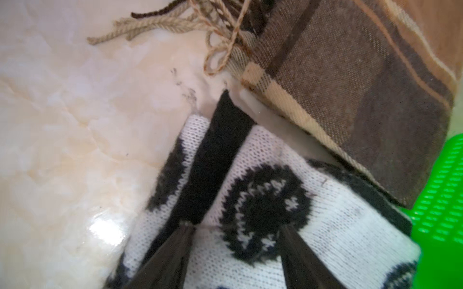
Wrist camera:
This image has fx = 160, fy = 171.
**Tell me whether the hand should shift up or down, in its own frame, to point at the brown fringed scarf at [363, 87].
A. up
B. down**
A.

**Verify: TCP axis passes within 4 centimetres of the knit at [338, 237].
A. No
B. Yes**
A.

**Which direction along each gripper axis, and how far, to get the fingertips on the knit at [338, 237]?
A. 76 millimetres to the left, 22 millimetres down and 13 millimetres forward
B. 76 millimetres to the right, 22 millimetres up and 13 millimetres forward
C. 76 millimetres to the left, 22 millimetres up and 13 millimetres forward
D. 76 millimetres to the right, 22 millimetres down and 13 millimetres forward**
D.

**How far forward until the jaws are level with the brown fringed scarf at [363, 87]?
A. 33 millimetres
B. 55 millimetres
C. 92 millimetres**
C.

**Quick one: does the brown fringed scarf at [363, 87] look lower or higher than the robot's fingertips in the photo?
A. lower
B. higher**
B.

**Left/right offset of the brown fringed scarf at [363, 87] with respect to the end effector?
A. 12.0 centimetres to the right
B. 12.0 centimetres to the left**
A.

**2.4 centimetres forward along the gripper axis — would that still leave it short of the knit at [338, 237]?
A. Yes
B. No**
B.

